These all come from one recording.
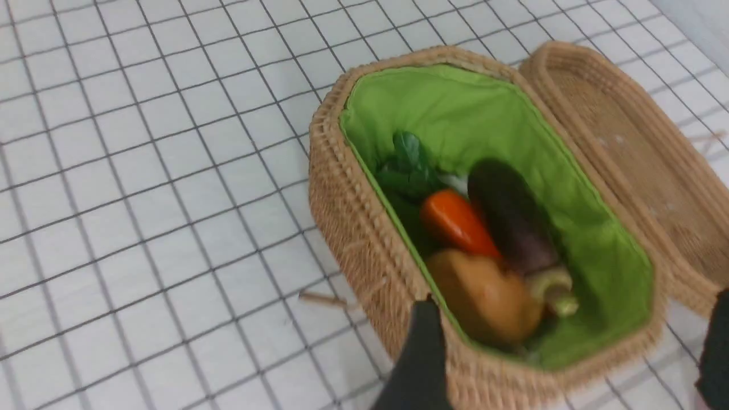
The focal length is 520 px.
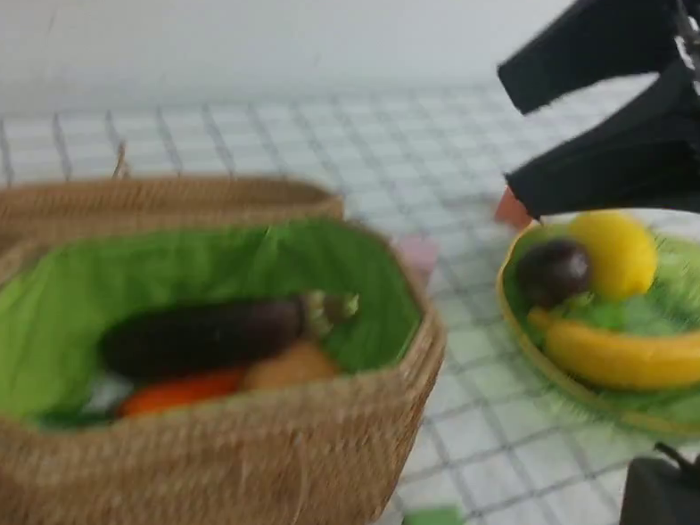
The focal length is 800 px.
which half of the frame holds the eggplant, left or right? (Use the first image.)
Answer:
right
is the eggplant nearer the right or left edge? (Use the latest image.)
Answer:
left
